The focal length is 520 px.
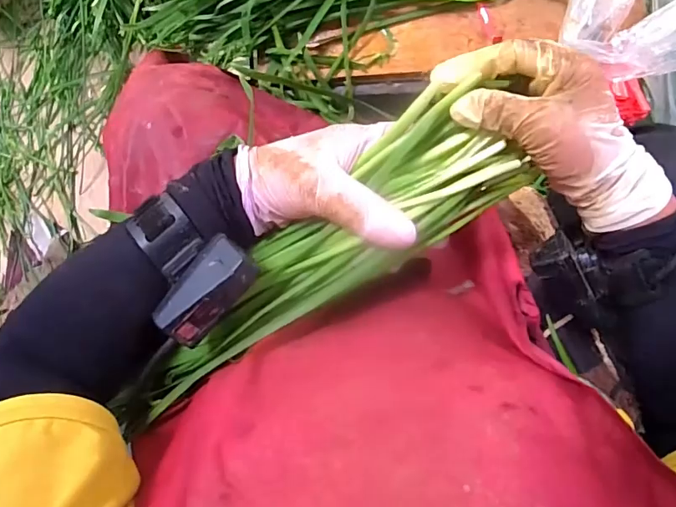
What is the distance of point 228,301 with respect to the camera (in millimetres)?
296

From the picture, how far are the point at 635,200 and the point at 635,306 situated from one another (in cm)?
7.0

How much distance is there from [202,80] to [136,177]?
4.47 inches

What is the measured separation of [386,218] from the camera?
0.978ft

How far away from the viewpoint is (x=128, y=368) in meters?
0.323

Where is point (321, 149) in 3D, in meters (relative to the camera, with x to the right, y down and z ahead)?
(-0.011, -0.064, 0.314)

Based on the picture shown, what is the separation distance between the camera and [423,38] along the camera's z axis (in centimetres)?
56.0

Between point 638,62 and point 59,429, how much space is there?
1.867 feet

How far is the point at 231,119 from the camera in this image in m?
0.439

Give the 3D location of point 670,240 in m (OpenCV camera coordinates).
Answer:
(0.192, -0.002, 0.253)

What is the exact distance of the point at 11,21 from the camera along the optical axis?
928mm

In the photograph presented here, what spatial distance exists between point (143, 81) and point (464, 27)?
369 mm

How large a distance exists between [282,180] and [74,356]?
172 mm

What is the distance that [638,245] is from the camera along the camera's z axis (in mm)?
262

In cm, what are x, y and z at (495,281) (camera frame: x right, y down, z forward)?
(11.6, 2.2, 37.0)

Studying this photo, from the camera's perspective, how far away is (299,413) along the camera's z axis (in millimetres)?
256

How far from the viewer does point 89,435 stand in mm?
230

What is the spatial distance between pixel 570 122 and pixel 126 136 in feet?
1.210
